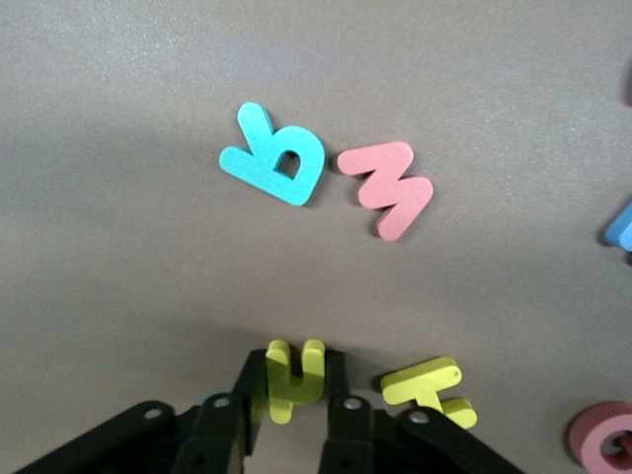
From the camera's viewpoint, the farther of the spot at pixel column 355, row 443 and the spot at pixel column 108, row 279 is the spot at pixel column 108, row 279.
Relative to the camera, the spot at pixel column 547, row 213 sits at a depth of 13.9 cm.
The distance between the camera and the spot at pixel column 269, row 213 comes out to 14.4 cm.
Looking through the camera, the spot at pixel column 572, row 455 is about 16.1 cm away.
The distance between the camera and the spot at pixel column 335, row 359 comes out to 15.0 cm.
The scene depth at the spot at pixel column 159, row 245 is 14.9 cm.
